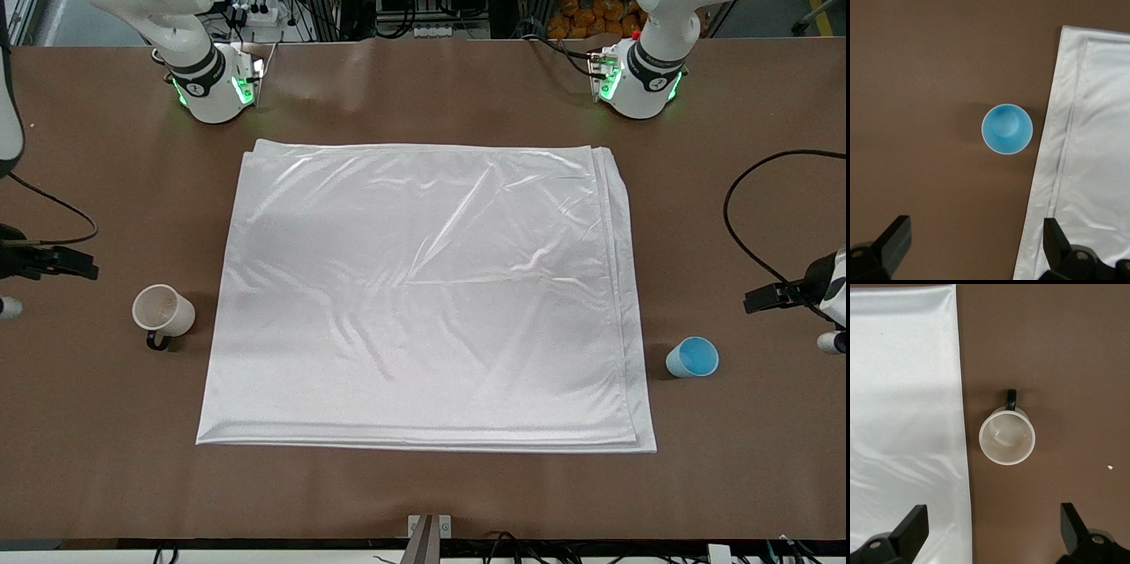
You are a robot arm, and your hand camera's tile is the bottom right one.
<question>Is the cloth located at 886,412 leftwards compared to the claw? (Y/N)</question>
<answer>Y.</answer>
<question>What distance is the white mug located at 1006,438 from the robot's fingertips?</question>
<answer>30.7 cm.</answer>
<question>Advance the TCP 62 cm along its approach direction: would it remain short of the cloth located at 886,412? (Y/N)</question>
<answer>N.</answer>
